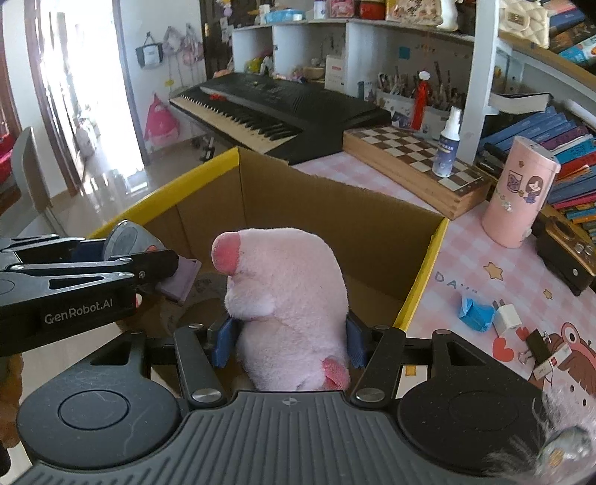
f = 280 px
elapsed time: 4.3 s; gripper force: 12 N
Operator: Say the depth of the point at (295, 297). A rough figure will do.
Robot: 12cm.
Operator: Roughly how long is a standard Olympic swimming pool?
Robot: 50 metres
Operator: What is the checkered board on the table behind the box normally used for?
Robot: It is normally used for playing board games such as chess or checkers.
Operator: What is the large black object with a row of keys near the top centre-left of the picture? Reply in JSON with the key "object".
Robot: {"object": "electronic keyboard"}
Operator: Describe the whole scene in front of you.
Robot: Your gripper is holding a pink plush toy at an open cardboard box with yellow edges. The box is by a table with a pink checked cover that holds a checkered game board, a pink cylindrical container and various small items. Behind it are an electronic keyboard, shelves full of books and supplies, and a bright doorway.
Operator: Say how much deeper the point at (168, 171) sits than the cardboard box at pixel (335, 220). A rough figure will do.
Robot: 183cm.
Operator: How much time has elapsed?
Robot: 4.3 seconds
